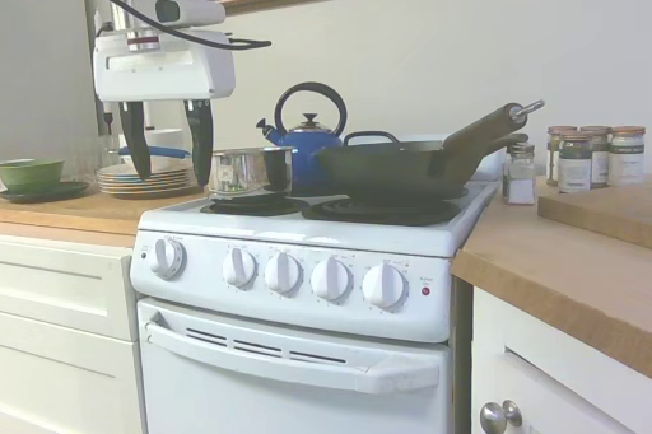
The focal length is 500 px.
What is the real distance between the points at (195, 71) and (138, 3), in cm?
9.2
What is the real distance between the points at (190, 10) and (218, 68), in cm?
6.3
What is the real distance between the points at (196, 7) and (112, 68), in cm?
15.4
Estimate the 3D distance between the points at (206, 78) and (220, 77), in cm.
1.5
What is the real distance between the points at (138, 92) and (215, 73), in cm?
12.1
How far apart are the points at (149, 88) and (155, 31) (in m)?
0.066
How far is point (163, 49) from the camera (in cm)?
55.9
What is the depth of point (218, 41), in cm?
53.4
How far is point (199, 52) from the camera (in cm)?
52.6
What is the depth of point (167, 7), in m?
0.520
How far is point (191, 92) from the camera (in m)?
0.548
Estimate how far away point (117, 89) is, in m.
0.609
